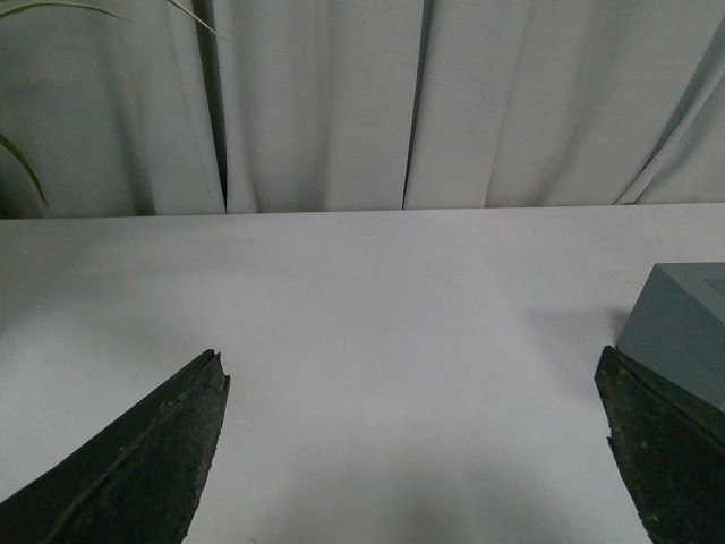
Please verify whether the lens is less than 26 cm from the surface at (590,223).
no
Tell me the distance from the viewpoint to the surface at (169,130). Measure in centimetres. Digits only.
46.9
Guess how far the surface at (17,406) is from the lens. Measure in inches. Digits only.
12.0
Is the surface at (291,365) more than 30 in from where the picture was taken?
no
